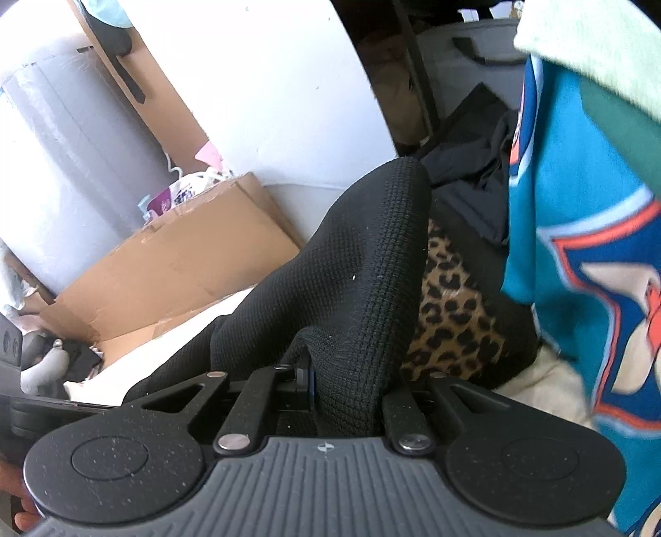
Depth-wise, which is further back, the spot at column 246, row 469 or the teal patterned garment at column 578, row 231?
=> The teal patterned garment at column 578, row 231
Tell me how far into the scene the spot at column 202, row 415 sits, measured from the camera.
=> 6.4 centimetres
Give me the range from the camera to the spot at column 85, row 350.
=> 70.5 centimetres
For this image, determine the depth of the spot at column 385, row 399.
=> 7.5 centimetres
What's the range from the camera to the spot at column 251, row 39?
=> 29.1 centimetres
